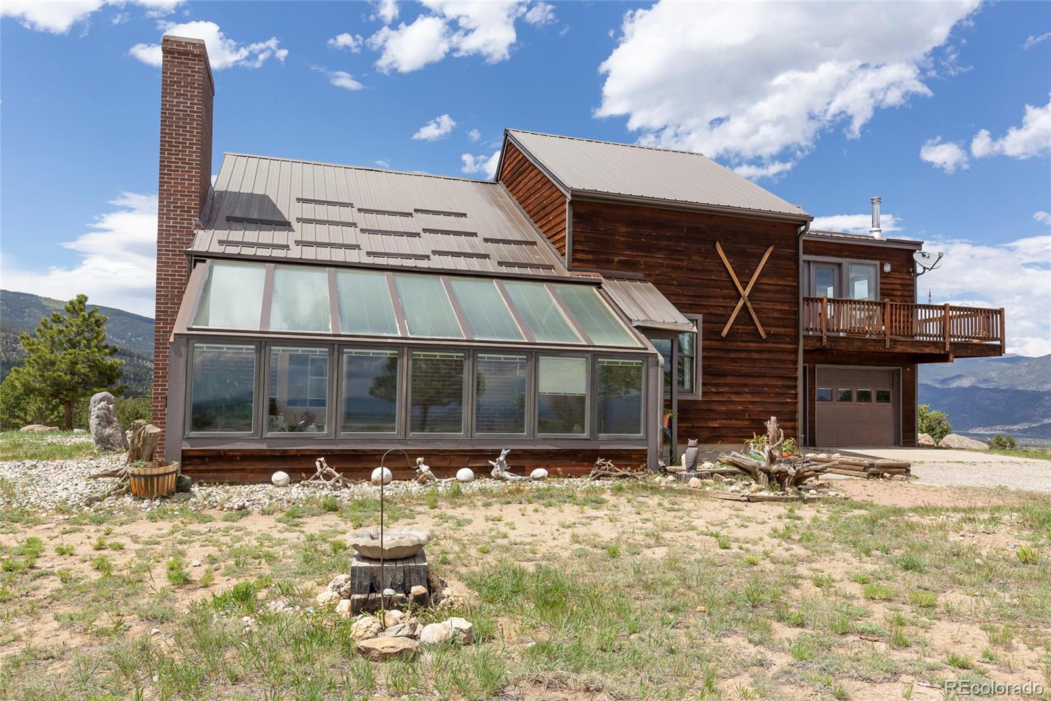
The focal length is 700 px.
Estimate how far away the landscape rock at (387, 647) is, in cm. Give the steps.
Opposite edges: (358, 652), (418, 642)
Actual size ≈ 35.1 cm
Size in the image = √((418 − 358)² + (652 − 642)²) = 61 px
Depth = focal length × actual size ÷ size in the image = 700 × 35.1 ÷ 61 = 402.8 cm
